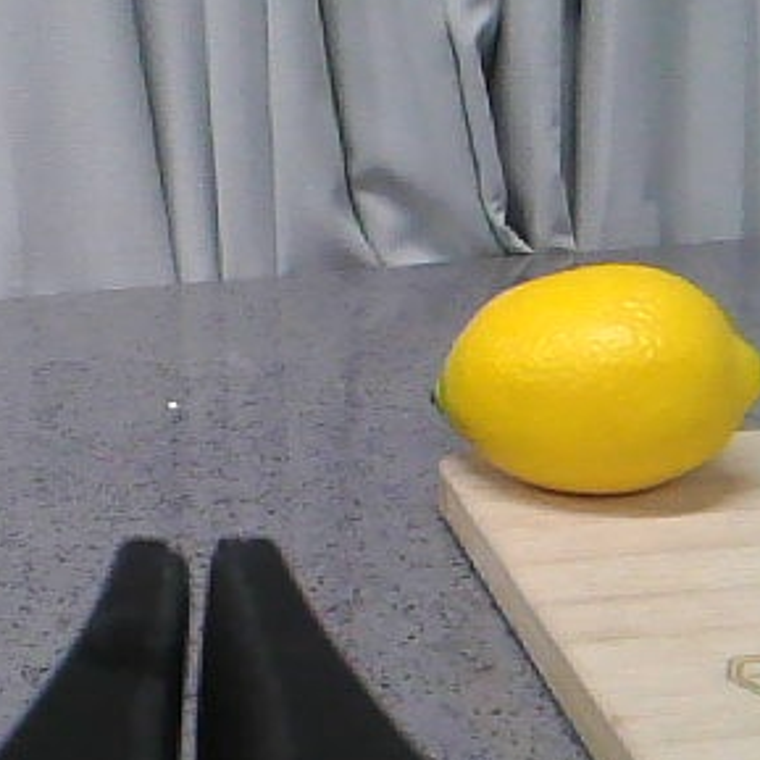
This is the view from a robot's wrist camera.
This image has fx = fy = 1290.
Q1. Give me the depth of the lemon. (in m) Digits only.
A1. 0.356

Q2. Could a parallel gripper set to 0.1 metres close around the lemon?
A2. Yes.

